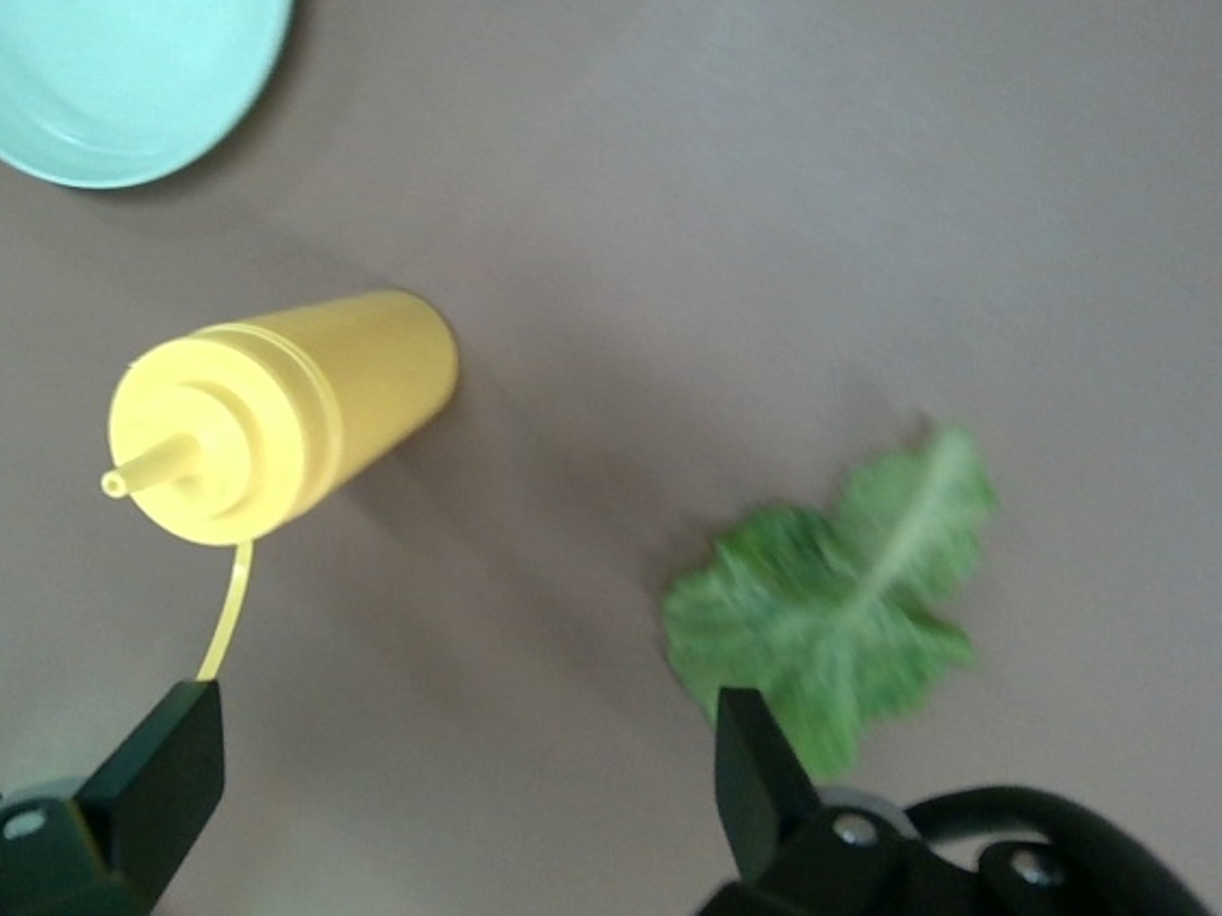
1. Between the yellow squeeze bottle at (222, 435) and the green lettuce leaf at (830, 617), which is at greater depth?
The green lettuce leaf
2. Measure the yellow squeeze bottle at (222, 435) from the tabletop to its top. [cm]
18.8 cm
